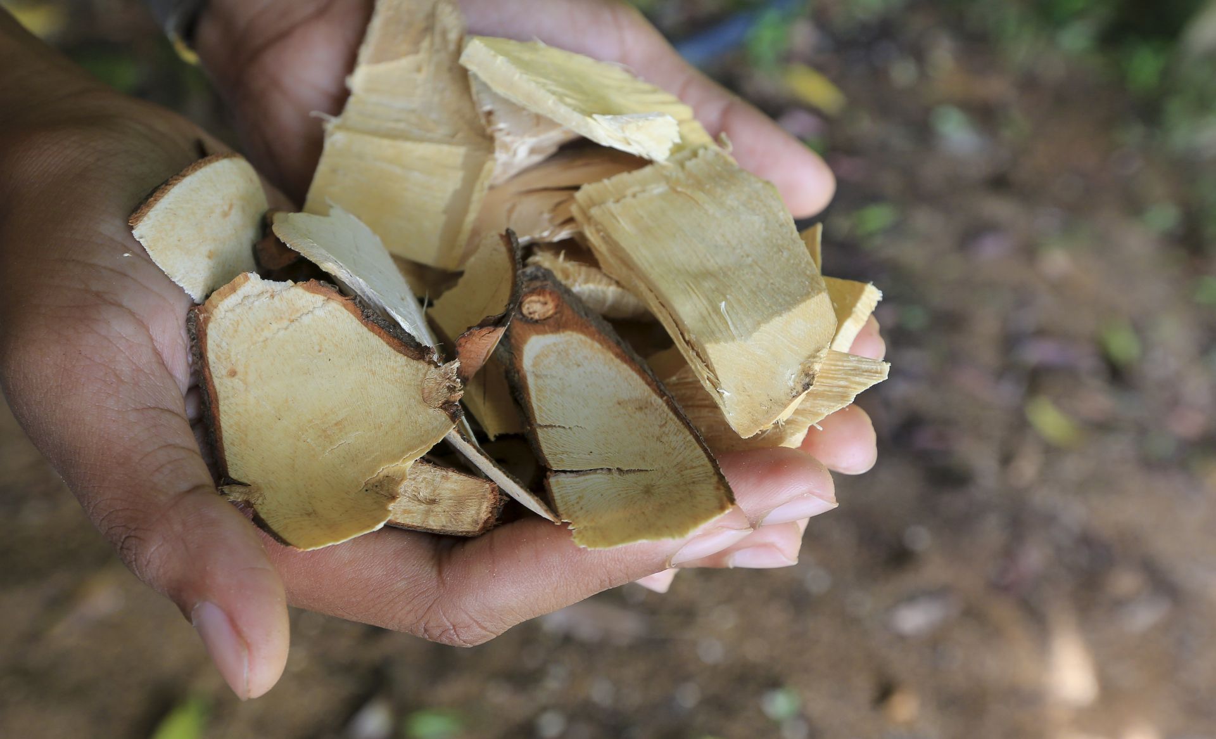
the spot at pixel (526, 288) distance from viewpoint (cm) = 17.7
camera range to the pale yellow wood chip located at (717, 277) (cm) = 18.5
point-to-point distance the pale yellow wood chip located at (717, 277)–the wood splinter located at (607, 426) (cm) = 3.1
